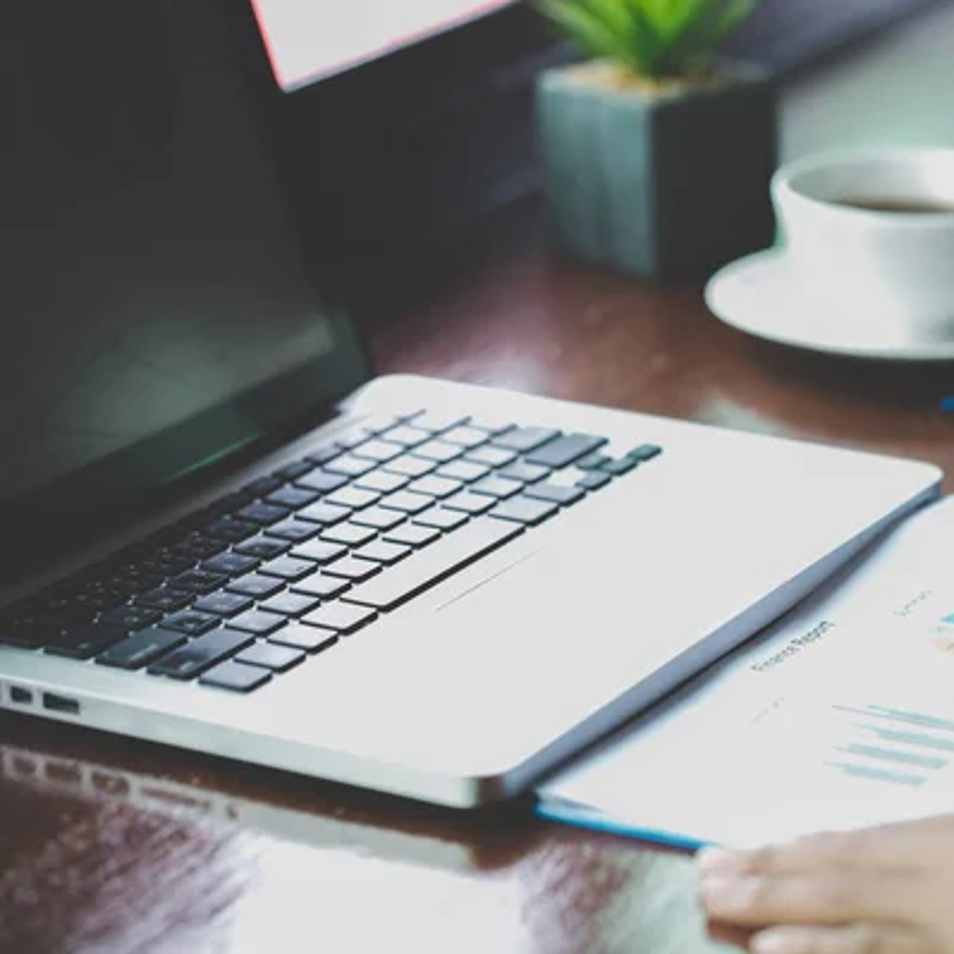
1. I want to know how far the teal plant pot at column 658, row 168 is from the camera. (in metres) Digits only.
1.424
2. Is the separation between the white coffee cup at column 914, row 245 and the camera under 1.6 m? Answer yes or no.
Yes.
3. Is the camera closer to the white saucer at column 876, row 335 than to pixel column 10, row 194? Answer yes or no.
No.
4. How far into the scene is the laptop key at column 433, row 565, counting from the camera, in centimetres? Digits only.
109.3
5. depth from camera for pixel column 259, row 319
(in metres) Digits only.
1.196
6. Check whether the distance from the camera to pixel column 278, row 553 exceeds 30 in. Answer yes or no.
Yes.
